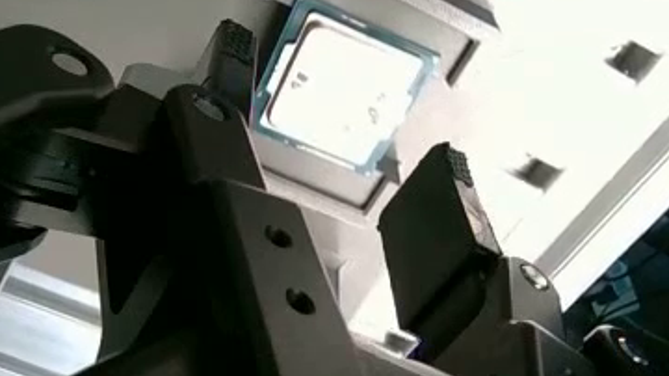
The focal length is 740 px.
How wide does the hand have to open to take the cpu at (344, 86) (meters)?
It measures about 0.037 m.
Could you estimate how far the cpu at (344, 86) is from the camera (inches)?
It's roughly 7.1 in from the lens.
